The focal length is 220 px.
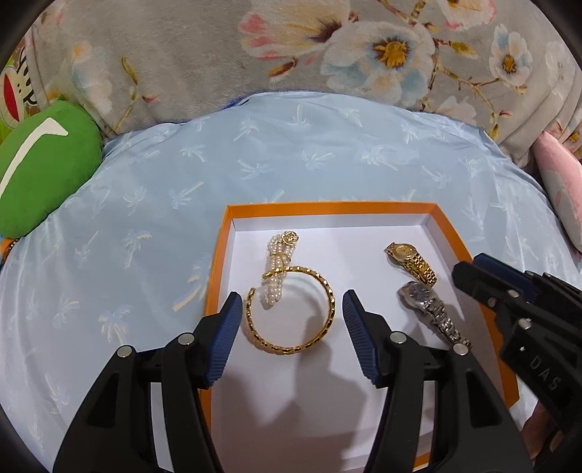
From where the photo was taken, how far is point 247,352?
0.132 meters

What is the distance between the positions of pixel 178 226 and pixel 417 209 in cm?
24.3

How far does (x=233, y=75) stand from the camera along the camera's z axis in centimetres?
31.4

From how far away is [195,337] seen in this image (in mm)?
76

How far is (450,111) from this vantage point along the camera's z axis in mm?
348

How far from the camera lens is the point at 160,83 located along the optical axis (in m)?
0.289

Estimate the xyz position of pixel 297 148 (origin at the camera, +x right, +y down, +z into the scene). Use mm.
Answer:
(9, -123, 298)

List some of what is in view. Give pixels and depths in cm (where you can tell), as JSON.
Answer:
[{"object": "gold chain bangle", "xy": [291, 341]}, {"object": "pearl bracelet", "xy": [277, 265]}, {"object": "orange-rimmed box", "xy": [457, 240], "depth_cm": 16.4}, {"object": "light blue palm-print sheet", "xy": [291, 152], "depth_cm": 29.5}]

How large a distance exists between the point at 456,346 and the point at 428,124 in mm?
423

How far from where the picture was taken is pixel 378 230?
207 mm

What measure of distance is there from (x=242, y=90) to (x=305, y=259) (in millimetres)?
346

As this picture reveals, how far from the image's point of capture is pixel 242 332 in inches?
5.56

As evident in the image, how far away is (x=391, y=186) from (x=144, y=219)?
301 millimetres

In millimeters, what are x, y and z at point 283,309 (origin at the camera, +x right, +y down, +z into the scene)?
(-5, 53, 155)

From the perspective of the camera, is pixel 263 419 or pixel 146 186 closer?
pixel 263 419

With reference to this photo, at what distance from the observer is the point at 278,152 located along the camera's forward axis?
0.966 ft

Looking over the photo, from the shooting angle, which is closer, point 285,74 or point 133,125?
point 285,74

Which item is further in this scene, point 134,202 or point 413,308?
point 134,202
